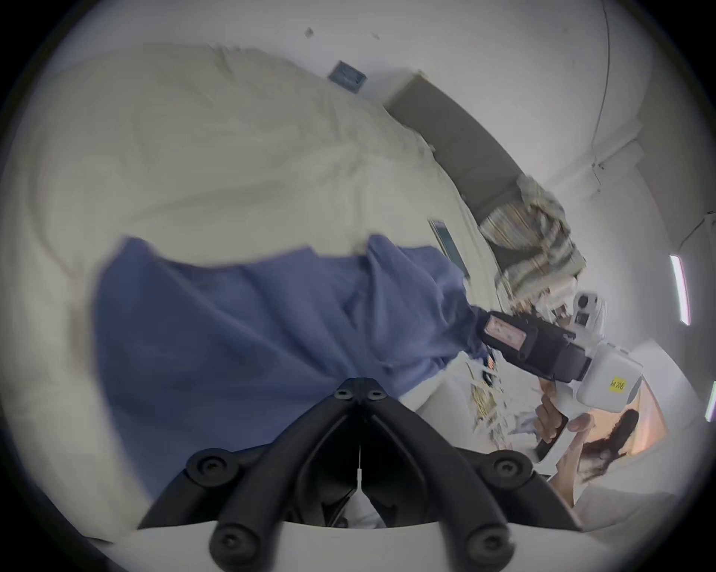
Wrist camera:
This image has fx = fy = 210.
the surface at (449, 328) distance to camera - 9.4 inches
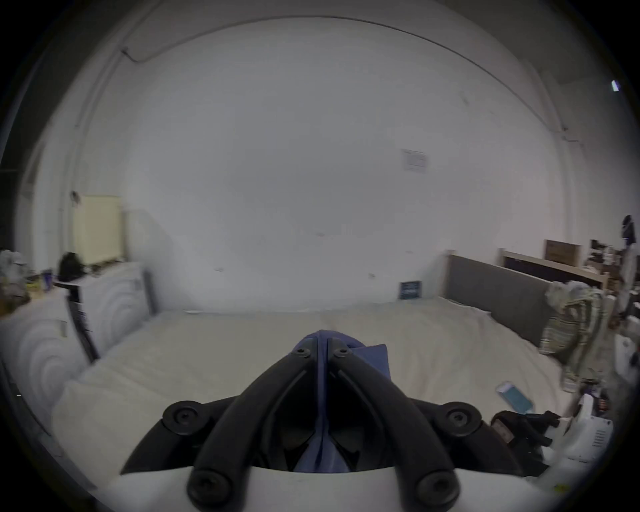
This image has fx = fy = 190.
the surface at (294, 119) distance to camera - 39.8 inches
